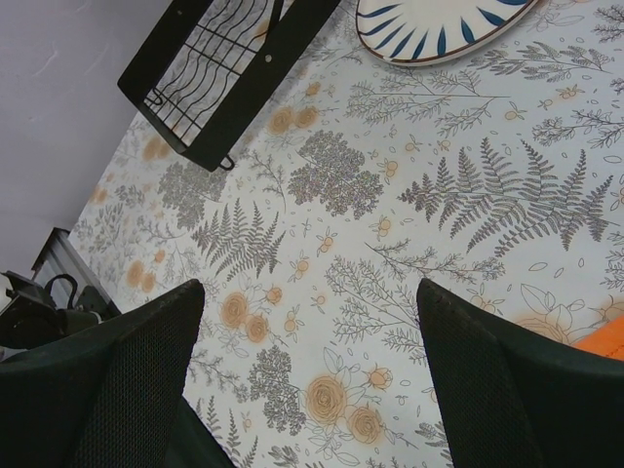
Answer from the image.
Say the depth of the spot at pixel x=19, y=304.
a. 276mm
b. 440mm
b. 440mm

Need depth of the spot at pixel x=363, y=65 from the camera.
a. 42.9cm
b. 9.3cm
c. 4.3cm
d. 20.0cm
a. 42.9cm

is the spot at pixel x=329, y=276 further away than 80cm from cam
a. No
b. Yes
a. No

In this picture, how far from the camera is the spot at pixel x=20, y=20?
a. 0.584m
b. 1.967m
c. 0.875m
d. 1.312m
a. 0.584m

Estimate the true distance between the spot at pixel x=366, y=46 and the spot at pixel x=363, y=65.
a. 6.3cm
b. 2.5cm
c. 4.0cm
b. 2.5cm

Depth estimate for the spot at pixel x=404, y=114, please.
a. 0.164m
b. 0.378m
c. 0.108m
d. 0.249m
b. 0.378m

